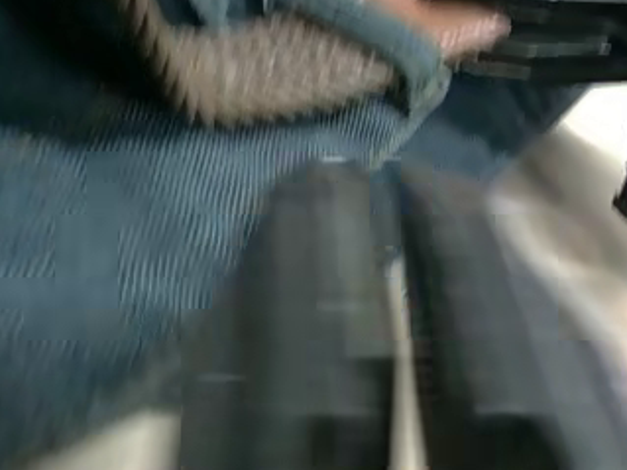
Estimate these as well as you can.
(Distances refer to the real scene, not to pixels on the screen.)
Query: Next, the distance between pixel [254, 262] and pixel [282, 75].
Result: 8.1 cm.
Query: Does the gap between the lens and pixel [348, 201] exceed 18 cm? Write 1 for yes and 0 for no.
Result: 0
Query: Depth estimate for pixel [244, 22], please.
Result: 15.8 cm.
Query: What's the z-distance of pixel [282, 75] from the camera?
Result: 14.7 cm.
